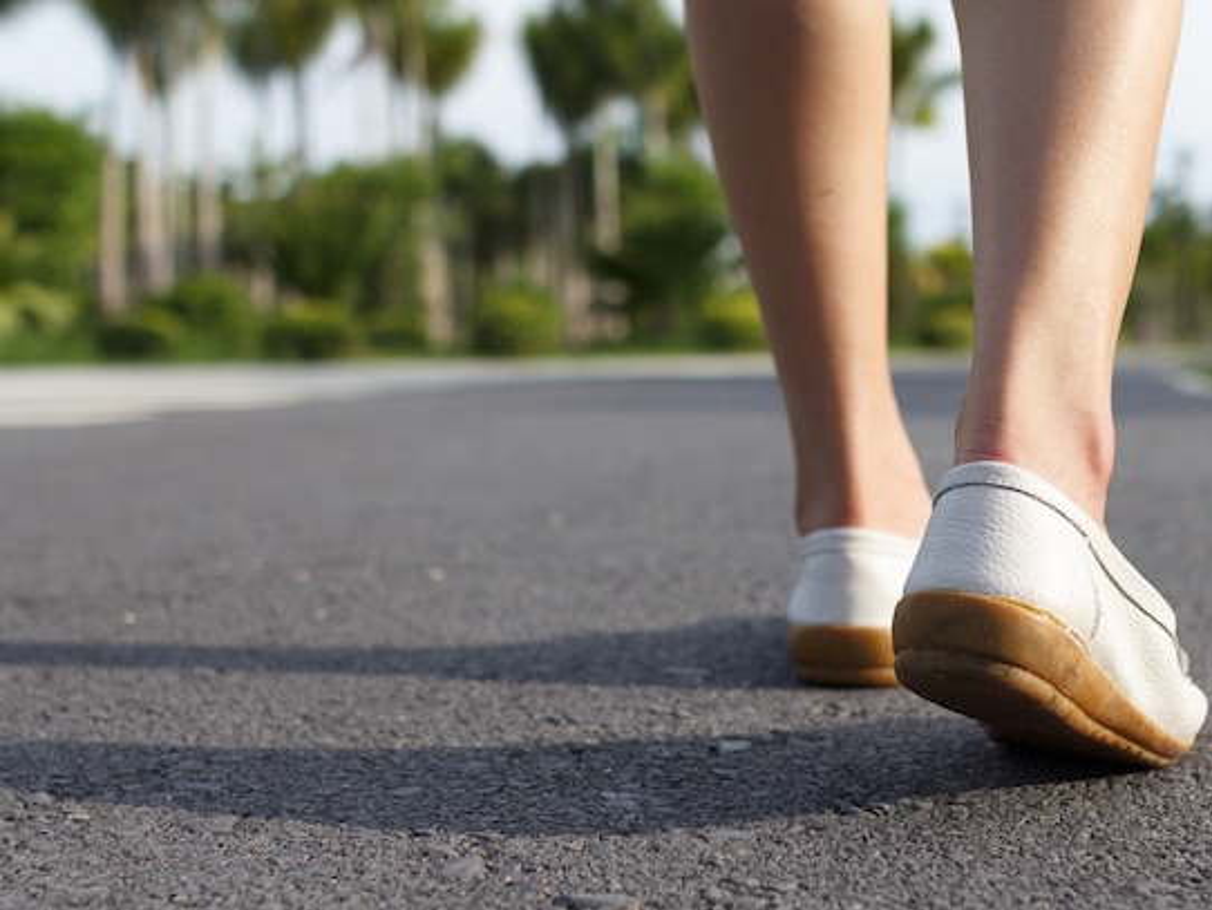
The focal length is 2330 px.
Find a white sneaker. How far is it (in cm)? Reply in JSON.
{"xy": [1040, 624], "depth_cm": 96.3}
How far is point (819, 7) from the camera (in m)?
1.232
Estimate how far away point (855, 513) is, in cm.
127.5
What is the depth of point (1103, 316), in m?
1.053
